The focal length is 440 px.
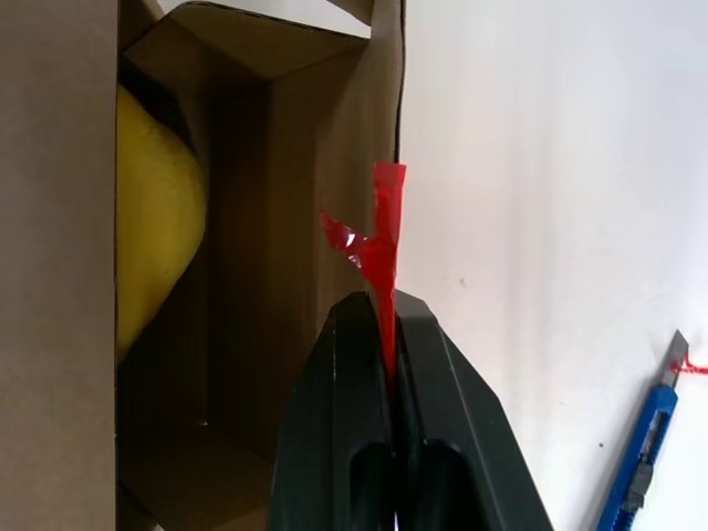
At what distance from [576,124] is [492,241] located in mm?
68

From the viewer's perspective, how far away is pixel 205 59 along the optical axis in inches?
4.73

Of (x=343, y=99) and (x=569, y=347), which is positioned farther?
(x=569, y=347)

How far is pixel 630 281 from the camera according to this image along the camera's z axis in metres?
0.207

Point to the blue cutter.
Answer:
(648, 454)

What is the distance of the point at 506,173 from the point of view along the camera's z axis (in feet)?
0.648

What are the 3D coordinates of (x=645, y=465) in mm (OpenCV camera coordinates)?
(142, 96, 200)

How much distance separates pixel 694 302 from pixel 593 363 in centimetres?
6.1

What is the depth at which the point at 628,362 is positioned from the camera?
8.21 inches

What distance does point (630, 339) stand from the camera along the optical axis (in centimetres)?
20.8

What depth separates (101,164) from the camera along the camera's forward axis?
2.40 inches

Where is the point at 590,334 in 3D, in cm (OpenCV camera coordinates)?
(11.8, 3.5, 20.6)

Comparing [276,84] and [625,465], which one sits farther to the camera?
[625,465]

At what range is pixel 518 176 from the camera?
0.650ft

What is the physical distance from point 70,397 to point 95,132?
0.123ft

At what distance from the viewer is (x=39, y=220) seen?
2.31 inches

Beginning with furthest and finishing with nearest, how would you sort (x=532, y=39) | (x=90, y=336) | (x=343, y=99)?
(x=532, y=39) → (x=343, y=99) → (x=90, y=336)

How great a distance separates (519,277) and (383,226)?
15.0cm
